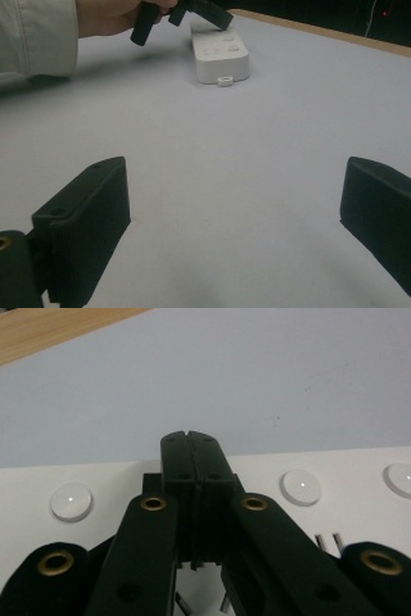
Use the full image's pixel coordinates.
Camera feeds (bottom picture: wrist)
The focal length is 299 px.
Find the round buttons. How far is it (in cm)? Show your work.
Pixel: (70, 500)
Opposite edges: (51, 503), (91, 503)
Size in pixels = 91 - 51 = 40 px
Actual size ~ 1.4 cm
Distance from the camera = focal length * actual size / size in pixels = 299 * 1.4 / 40 = 10.5 cm
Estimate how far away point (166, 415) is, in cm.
17.8
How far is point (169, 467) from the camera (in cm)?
8.6
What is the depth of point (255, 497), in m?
0.077
